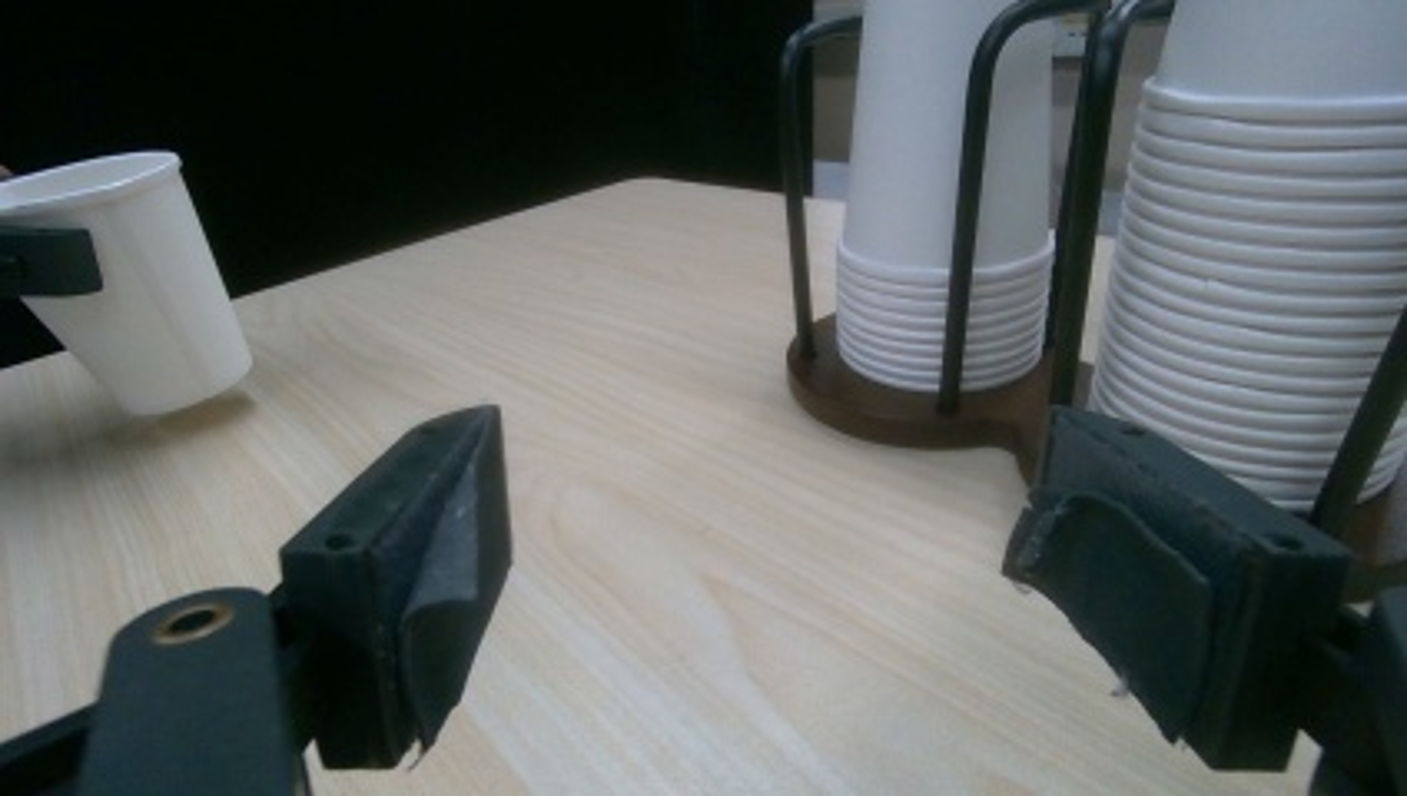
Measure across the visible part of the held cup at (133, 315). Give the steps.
Actual span ≈ 11.4 cm
Opposite edges: (76, 166), (170, 410)
Apparent span = √((170 - 76)² + (410 - 166)²) = 261 px
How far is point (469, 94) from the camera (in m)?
1.271
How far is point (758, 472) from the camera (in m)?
0.243
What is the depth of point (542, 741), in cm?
16.4
